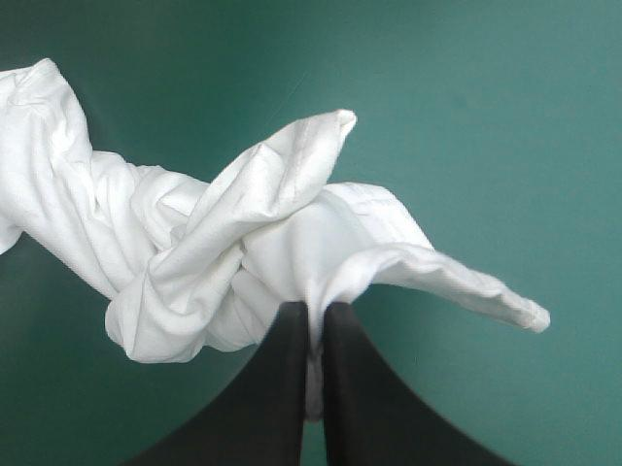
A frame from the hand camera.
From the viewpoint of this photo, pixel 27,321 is 361mm away.
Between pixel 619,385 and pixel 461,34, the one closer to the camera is pixel 619,385.
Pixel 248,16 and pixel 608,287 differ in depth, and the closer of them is pixel 608,287.
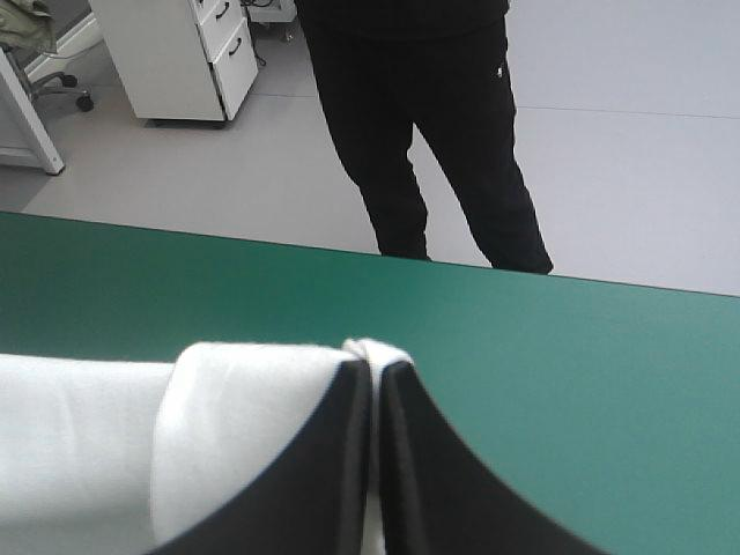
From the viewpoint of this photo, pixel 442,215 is 1838mm away.
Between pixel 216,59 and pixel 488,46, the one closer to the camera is pixel 488,46.
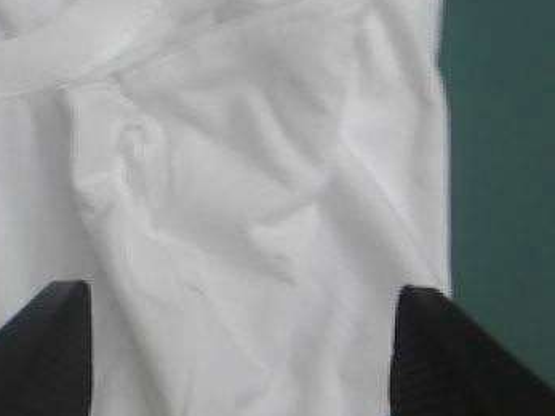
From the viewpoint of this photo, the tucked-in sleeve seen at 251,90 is 286mm away.
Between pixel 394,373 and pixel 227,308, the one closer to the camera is pixel 394,373.
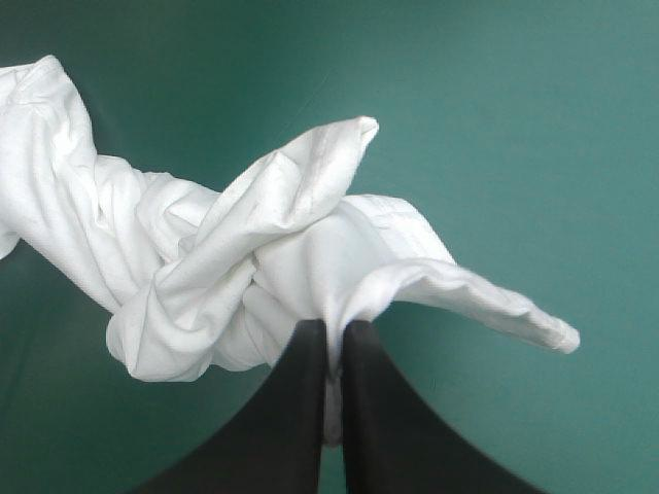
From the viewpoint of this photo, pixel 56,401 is 350mm away.
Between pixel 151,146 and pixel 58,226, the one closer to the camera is pixel 58,226.
